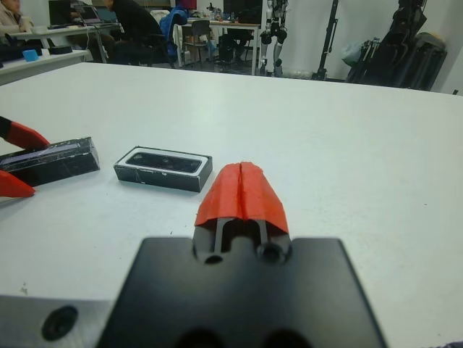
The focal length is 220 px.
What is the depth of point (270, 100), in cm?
49.2
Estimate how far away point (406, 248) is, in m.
0.191
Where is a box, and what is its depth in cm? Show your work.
Position in the image: (172, 170)
Opposite edges: (118, 161), (209, 175)
Apparent size = √((209 - 118)² + (175 - 161)²) = 92 px
Actual size ≈ 10.7 cm
Distance from the camera = focal length × actual size / apparent size = 220 × 10.7 / 92 = 25.6 cm
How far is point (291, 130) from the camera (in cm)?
37.0
